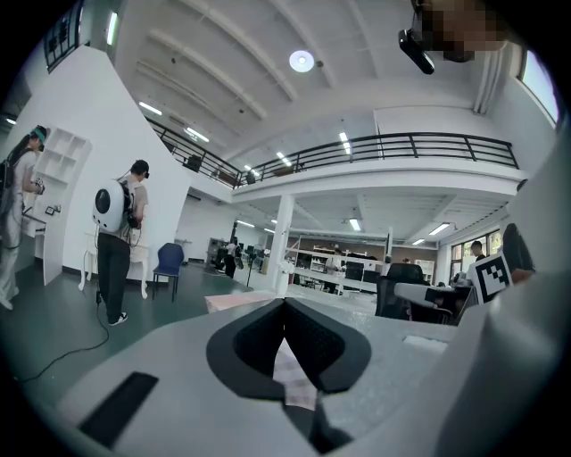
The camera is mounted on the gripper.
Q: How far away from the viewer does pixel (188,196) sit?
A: Approximately 432 centimetres.
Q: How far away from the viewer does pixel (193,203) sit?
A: Approximately 449 centimetres.
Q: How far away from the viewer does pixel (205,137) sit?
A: Approximately 574 centimetres.
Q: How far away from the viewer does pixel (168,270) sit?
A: Approximately 166 centimetres.
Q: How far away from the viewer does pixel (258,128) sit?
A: Approximately 516 centimetres.
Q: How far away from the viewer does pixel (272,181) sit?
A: Approximately 333 centimetres.
